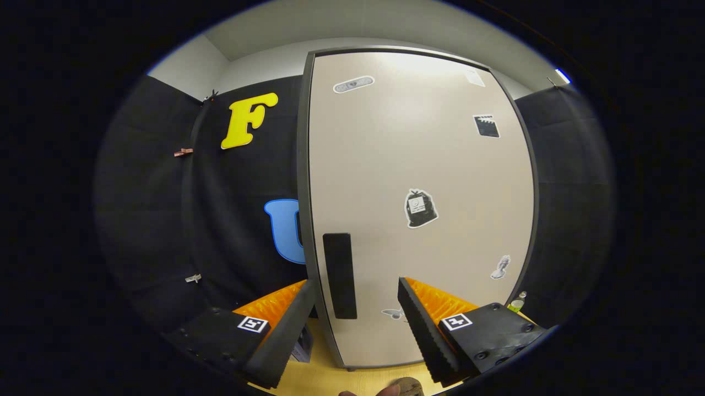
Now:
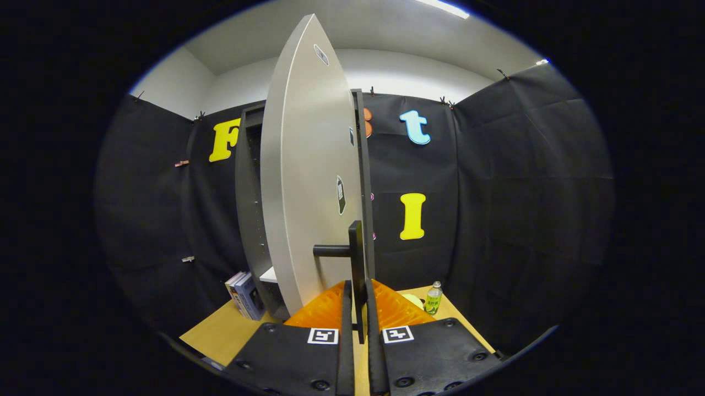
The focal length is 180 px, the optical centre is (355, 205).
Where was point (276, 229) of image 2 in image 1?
moved
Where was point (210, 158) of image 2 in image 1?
[223, 145]
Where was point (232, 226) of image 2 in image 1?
[253, 235]
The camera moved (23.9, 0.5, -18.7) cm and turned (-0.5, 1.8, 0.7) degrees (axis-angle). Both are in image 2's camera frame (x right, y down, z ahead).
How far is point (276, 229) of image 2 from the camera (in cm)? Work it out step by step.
Same point in image 1: it moved, so can't triangulate
Depth ≈ 10.7 cm
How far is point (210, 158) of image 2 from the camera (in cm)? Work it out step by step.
Same point in image 1: (223, 145)
Lens distortion: too large to triangulate
Depth ≈ 80.6 cm
